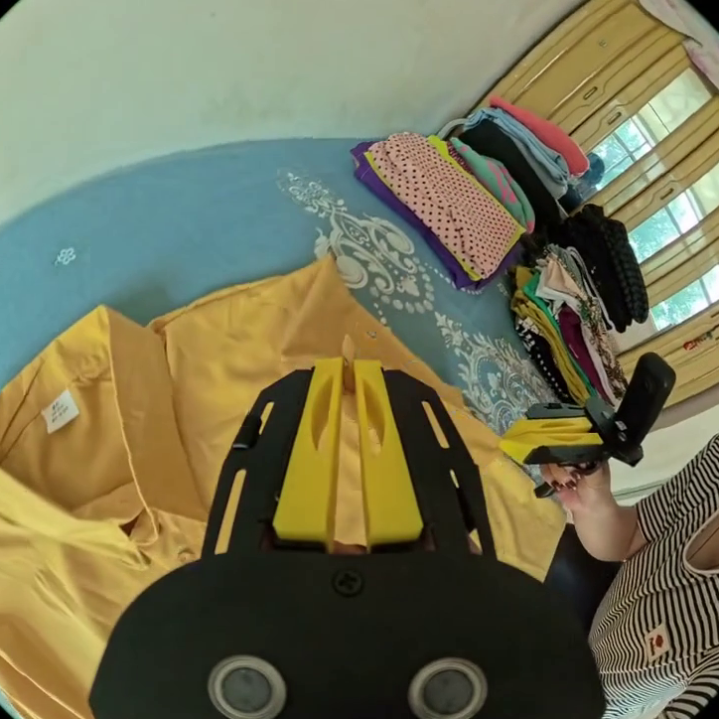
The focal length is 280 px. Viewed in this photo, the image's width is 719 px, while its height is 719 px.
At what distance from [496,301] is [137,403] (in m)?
0.755

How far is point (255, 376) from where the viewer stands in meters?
0.276

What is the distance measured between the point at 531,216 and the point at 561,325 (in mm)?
431

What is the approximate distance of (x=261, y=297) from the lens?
31.2cm

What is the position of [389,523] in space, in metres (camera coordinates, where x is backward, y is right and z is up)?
(-0.061, 0.008, -0.040)

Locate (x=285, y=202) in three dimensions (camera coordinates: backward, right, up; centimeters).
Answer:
(-42.4, -12.3, 27.0)

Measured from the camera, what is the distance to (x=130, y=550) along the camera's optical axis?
0.151 meters

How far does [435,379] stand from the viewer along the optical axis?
40.5 cm

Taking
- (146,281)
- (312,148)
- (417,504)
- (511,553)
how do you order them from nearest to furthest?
1. (417,504)
2. (146,281)
3. (511,553)
4. (312,148)

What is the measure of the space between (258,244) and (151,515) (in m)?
0.346

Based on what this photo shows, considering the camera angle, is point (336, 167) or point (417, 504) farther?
point (336, 167)

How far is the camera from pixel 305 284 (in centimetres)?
35.1

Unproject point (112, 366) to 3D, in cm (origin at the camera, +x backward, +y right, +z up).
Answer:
(-17.1, -19.9, -0.4)

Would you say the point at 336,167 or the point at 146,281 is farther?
the point at 336,167

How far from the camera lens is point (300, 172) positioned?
48.4cm

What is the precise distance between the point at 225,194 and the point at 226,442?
1.216 ft

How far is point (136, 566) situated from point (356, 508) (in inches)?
8.92

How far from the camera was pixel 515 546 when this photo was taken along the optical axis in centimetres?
35.8

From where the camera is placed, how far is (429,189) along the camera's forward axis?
55.1cm

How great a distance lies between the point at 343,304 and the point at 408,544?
33.9 cm

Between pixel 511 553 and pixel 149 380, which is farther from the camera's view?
pixel 511 553

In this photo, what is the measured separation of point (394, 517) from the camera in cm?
6.3

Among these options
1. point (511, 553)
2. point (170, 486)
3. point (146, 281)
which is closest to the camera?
point (170, 486)
